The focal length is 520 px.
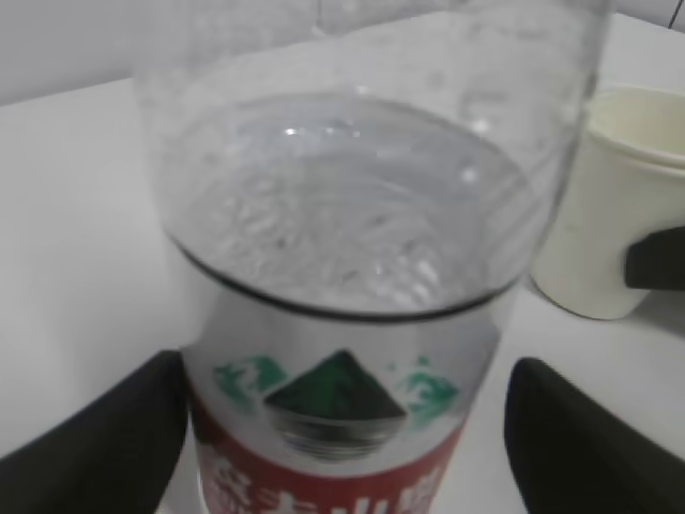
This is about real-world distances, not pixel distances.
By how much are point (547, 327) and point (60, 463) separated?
0.676ft

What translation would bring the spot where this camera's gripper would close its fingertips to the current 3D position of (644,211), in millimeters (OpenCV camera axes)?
(110, -42, 76)

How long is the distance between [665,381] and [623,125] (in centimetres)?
10.6

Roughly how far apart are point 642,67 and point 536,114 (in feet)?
0.597

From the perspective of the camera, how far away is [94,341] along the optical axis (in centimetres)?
20.8

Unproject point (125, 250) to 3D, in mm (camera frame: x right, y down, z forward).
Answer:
(-103, 5, 251)

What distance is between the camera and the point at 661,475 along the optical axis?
0.075 m

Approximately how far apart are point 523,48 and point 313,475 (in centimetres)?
54.2

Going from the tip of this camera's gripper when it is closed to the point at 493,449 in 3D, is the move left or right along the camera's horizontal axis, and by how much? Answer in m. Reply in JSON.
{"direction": "right", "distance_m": 0.051}

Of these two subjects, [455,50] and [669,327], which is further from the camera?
[455,50]

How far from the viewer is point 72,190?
286 millimetres

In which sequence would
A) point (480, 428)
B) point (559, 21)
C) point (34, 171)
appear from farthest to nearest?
point (559, 21) → point (34, 171) → point (480, 428)

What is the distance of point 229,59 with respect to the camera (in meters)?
0.449

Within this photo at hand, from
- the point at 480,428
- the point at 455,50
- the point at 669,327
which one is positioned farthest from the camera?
the point at 455,50

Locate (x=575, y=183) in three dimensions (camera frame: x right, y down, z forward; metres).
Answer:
(0.094, -0.022, 0.214)

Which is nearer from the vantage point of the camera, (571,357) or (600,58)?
(571,357)

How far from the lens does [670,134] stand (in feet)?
0.725

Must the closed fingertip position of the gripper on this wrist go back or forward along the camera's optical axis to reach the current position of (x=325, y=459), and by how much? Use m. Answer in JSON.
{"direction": "back", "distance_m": 0.036}

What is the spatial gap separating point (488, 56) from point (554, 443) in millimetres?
480

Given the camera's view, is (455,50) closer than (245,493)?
No

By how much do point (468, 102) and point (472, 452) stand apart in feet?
1.008

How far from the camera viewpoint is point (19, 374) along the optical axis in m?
0.193

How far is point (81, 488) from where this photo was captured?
7.4 cm

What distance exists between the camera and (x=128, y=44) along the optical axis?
0.402 m

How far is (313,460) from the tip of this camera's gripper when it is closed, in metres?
0.036

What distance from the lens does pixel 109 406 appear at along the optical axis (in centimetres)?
9.2

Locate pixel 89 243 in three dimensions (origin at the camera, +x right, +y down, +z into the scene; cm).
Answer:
(-12.1, 0.2, 25.3)
